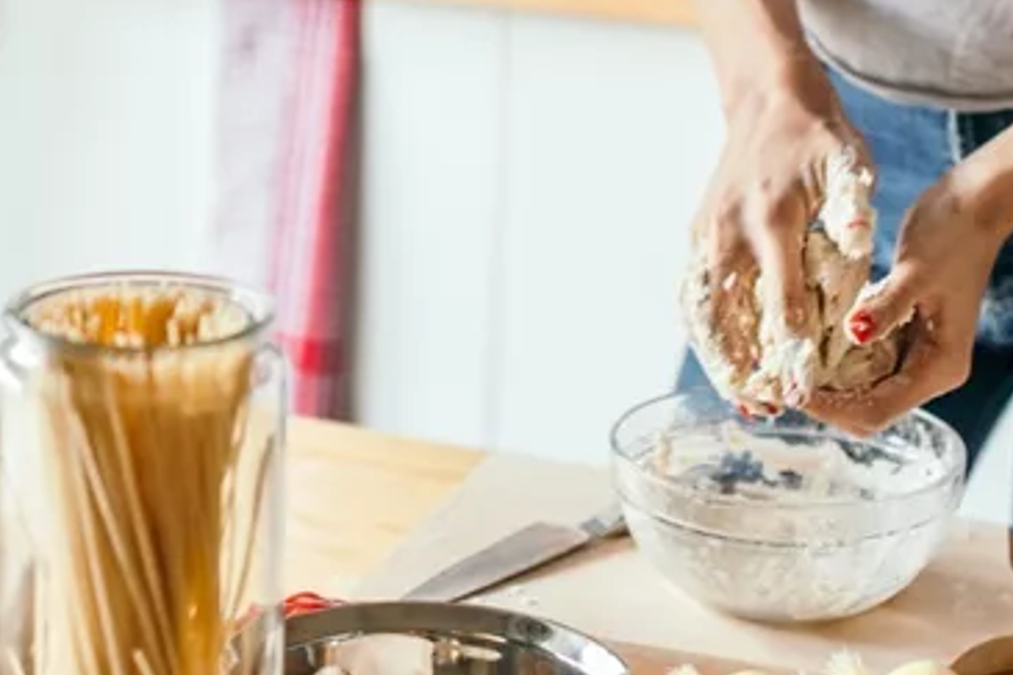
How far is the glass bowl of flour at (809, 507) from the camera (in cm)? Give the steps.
Edge pixels: (612, 476), (959, 508)
Real span: about 15.6 cm
Span in pixels = sqrt((959 - 612)^2 + (508 - 476)^2) = 348 px
Focal length: about 2590 px
Depth = focal length * real span / span in pixels = 2590 * 15.6 / 348 = 116.1 cm
